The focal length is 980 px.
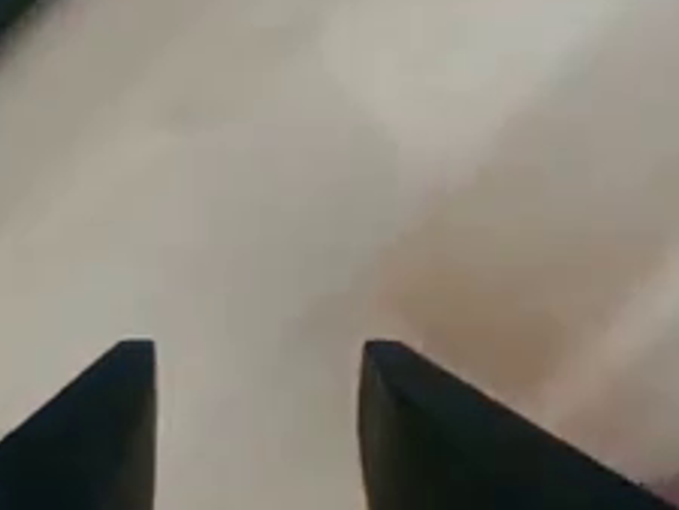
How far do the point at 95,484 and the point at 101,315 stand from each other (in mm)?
199

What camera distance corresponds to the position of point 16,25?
25.4 cm

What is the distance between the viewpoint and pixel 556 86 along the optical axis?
0.257 meters

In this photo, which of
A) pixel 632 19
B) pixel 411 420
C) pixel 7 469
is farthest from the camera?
pixel 632 19

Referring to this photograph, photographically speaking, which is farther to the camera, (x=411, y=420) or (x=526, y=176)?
(x=526, y=176)

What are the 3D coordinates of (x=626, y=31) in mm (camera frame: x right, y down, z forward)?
(69, -56, 256)

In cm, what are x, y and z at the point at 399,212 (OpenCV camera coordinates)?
(1.4, -1.1, 26.0)

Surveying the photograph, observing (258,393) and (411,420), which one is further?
(258,393)

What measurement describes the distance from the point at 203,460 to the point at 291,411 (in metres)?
0.027

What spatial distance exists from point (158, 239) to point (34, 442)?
189 millimetres

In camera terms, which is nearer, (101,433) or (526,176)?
(101,433)

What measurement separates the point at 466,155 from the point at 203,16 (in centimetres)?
7.8

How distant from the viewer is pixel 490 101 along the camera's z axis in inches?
10.15

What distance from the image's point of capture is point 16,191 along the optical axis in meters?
0.264

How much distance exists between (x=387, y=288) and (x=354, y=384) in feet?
0.088

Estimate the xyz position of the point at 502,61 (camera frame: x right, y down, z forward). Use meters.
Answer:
(0.040, -0.049, 0.257)

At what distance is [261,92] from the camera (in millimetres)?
260

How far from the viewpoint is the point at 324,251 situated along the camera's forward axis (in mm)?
261

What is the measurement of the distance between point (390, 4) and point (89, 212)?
3.85 inches

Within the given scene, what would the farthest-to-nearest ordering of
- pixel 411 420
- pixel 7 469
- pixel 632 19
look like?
pixel 632 19 > pixel 411 420 > pixel 7 469

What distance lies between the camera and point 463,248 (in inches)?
10.21

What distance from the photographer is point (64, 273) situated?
26.4 centimetres

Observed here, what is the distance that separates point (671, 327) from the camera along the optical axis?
0.846 ft
